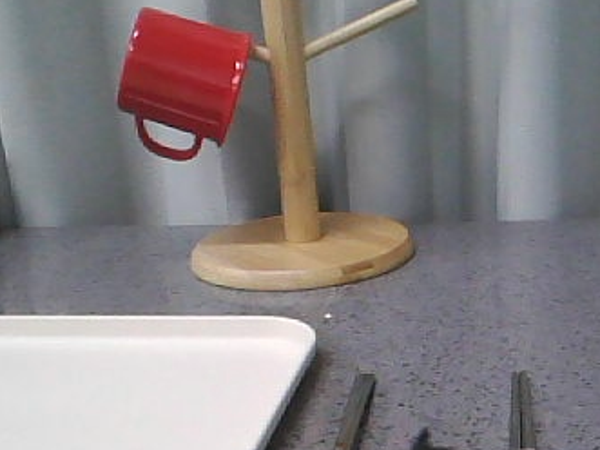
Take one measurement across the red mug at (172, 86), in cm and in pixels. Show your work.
True size ≈ 6.7 cm
Opposite edges: (122, 73), (236, 103)
Apparent size = √((236 - 122)² + (103 - 73)²) = 118 px
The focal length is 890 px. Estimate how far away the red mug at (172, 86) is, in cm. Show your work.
Distance from the camera = focal length × true size / apparent size = 890 × 6.7 / 118 = 50.5 cm
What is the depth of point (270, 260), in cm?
56.1
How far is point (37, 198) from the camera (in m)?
0.713
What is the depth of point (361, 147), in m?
0.672
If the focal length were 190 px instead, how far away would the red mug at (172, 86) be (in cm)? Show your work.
Distance from the camera = focal length × true size / apparent size = 190 × 6.7 / 118 = 10.8 cm
